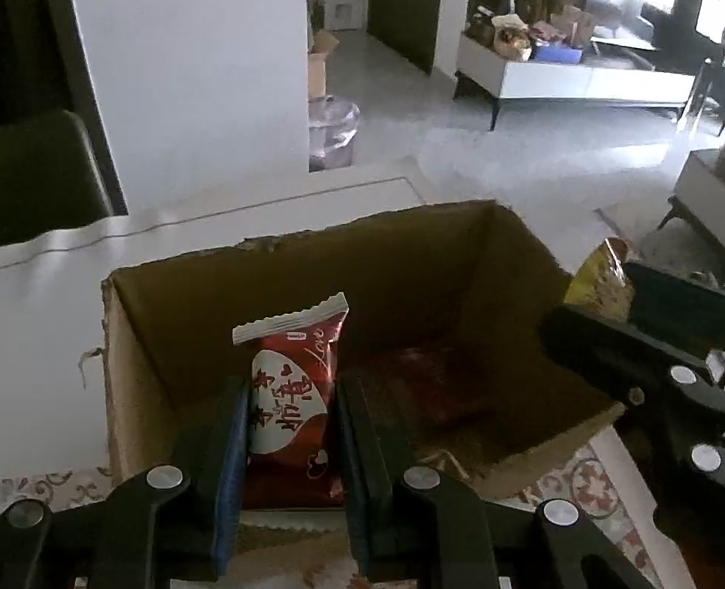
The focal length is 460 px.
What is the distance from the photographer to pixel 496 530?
74mm

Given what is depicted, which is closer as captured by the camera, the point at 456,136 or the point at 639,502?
the point at 639,502

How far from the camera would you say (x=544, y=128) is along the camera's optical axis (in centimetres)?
222.5

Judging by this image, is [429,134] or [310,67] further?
[429,134]

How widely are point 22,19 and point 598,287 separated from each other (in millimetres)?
1385

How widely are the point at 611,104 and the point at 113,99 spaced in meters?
2.586

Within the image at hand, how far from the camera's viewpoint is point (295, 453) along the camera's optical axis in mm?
102

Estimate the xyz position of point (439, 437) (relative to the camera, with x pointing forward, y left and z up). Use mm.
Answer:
(315, -56, -101)

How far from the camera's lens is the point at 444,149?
6.439 ft

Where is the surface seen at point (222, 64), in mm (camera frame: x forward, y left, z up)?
(1080, 355, 615)

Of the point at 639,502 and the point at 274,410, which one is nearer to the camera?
the point at 274,410

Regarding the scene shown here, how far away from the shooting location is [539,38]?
1.843m

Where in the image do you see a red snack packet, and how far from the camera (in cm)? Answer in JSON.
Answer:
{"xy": [294, 403], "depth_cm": 10.7}

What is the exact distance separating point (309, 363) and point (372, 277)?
6.63 inches

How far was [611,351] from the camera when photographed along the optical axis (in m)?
0.109

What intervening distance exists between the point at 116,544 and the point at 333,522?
57 mm

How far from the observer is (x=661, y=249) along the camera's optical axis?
1.640m

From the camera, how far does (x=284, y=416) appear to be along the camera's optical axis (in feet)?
0.346

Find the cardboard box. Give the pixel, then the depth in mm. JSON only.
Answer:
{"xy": [162, 335], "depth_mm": 249}
